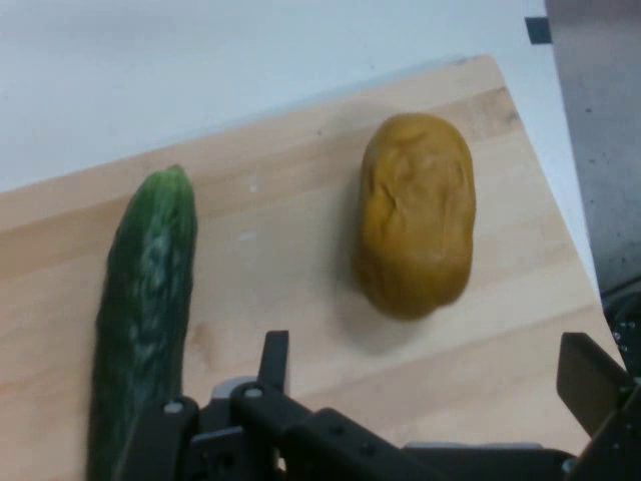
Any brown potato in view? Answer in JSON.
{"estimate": true}
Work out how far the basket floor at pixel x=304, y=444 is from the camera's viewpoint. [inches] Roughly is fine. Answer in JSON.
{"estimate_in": null}
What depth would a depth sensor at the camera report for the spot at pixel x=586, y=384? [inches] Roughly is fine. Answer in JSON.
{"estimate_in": 6}
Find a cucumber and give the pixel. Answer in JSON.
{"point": [144, 310]}
